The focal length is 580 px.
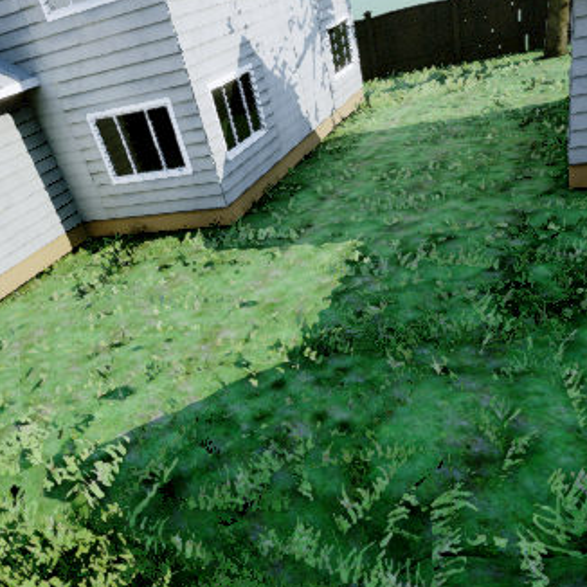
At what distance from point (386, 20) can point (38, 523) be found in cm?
2099

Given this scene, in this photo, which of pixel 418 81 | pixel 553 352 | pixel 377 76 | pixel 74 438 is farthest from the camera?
pixel 377 76

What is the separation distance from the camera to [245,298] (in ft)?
29.0

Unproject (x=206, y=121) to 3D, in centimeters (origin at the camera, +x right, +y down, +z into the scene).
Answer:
(-161, -307, 1109)

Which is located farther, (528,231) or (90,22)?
(90,22)

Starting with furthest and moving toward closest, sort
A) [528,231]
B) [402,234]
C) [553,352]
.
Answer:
[402,234], [528,231], [553,352]

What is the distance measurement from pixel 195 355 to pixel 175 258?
3862 millimetres

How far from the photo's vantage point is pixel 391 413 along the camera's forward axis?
5.69 m

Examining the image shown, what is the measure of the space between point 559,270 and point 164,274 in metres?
6.45

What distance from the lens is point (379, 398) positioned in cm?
595

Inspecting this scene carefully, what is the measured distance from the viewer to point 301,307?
7.82 metres

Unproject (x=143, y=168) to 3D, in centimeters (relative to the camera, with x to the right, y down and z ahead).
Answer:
(-303, -243, 1200)

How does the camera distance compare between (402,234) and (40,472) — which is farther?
(402,234)

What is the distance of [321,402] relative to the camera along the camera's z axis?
612cm

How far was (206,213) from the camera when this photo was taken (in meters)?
11.9

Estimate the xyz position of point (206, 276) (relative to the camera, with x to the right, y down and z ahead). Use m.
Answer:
(-1.50, -0.23, 9.97)

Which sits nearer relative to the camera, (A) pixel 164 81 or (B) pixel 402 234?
(B) pixel 402 234

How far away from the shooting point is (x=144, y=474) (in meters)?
5.87

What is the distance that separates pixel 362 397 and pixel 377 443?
2.83 feet

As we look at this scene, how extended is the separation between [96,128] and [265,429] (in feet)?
27.4

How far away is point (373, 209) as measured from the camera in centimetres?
1082

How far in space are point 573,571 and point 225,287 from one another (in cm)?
656

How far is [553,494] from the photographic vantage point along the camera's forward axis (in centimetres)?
453
